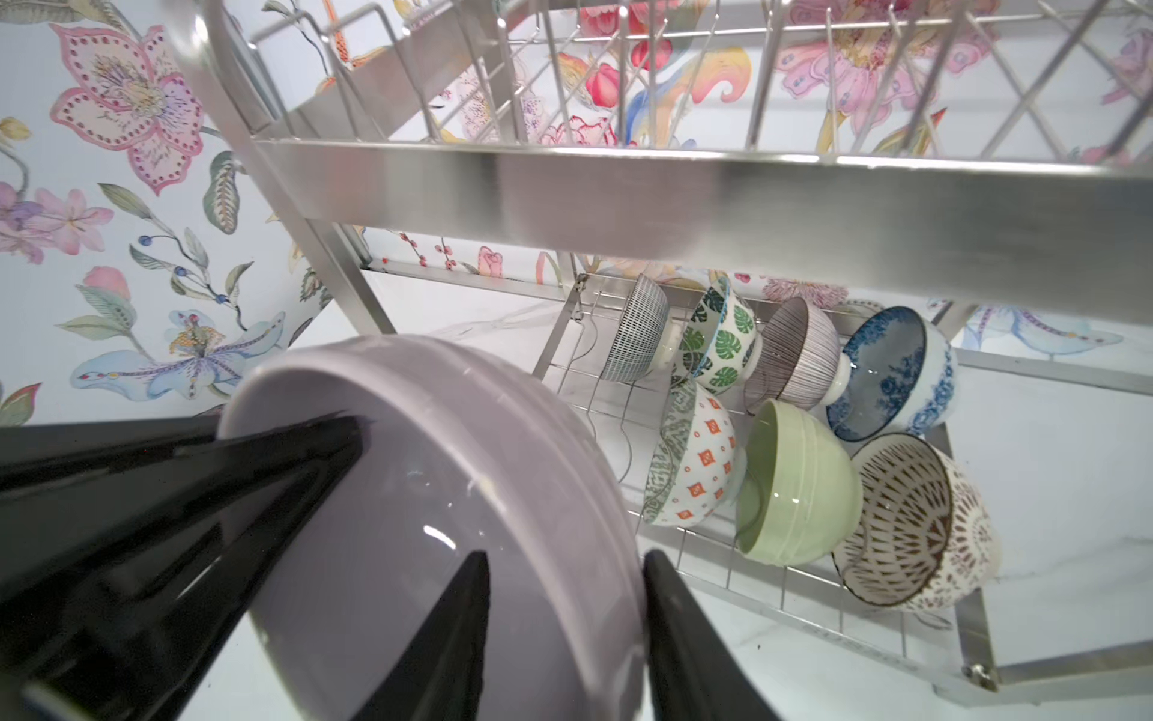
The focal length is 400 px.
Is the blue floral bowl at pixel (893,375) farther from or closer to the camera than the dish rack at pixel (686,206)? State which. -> farther
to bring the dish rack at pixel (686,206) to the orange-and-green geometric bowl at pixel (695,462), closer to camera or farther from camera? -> farther
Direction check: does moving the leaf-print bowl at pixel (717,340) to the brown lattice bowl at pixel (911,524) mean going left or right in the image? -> right
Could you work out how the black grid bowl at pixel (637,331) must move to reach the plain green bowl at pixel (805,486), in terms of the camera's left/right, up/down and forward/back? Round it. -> right 8 centimetres; down 10 centimetres; back 12 centimetres
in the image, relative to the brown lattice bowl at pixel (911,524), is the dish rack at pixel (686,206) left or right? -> left
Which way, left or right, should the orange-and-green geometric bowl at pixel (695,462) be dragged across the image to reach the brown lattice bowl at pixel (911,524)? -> right
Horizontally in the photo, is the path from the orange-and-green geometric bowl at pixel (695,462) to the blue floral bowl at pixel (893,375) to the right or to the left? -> right
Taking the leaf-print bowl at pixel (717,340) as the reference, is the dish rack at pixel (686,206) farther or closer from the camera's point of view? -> closer
